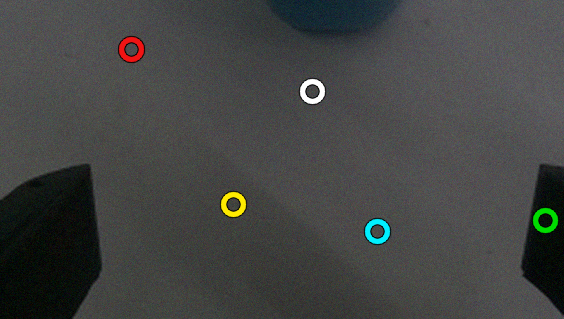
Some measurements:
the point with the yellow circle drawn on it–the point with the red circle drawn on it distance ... 6.2 cm
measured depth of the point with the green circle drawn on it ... 9.0 cm
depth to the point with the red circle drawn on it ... 15.6 cm
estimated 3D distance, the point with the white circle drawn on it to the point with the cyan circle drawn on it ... 4.6 cm
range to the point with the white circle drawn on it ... 14.8 cm
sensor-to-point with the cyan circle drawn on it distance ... 14.0 cm
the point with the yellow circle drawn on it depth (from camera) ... 14.6 cm
